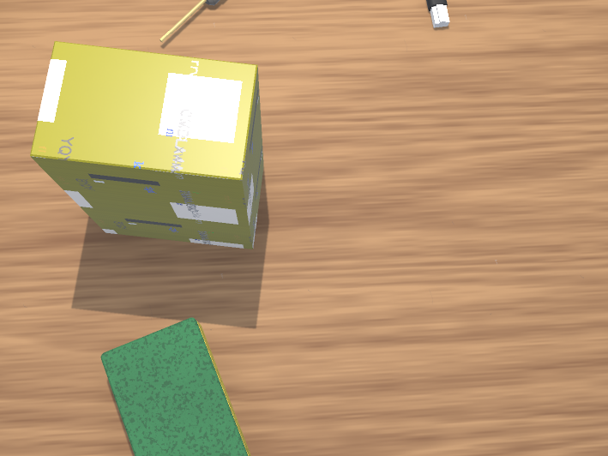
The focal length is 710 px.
[request] Tell me which of point 145,438 and the box at 154,142 is more distant from the lens. Return JSON.
[reply] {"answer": "point 145,438"}
[request] Is the plug at 436,0 farther from the camera than the sponge at 176,408, or is it the other way around? Return JSON.
[reply] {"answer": "plug"}
[request] How far does the box at 154,142 sit from point 567,294? Measure in millimetres. Return JSON.
[reply] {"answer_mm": 323}
[request] Depth of point 146,455 from the viewer? Measure in millimetres. Return JSON.
[reply] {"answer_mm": 443}
[request] Please compute the straight-line distance between point 145,438 and the plug at 436,0. Measure in millimetres. Return JSON.
[reply] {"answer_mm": 389}
[request] Please tell me the depth of point 129,142 as seen from the camera. Measure in millimetres. Return JSON.
[reply] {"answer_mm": 360}
[request] From the sponge at 176,408, how far is point 63,137? Measure in millimetres. Return JSON.
[reply] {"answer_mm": 189}
[request] depth from camera for point 567,294
Measure in millimetres. Return JSON.
[reply] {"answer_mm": 515}
